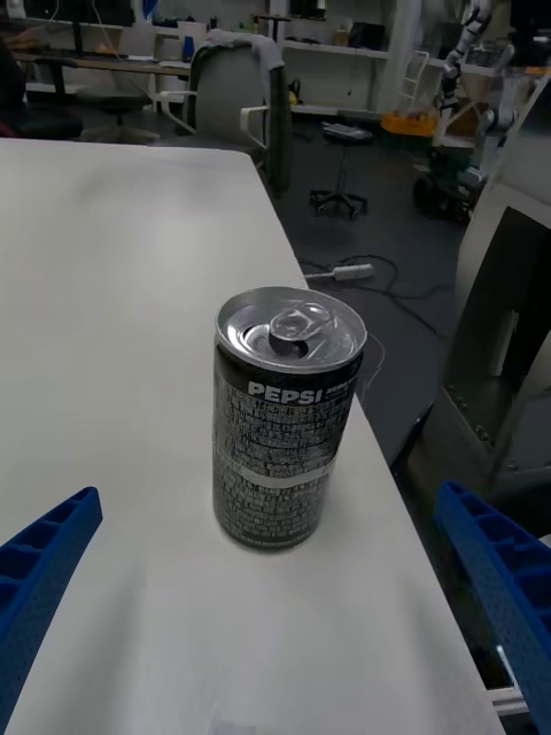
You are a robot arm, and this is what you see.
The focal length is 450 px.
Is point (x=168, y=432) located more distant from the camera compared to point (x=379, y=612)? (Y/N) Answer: Y
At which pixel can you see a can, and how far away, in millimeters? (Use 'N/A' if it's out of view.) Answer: (x=288, y=419), 148 mm
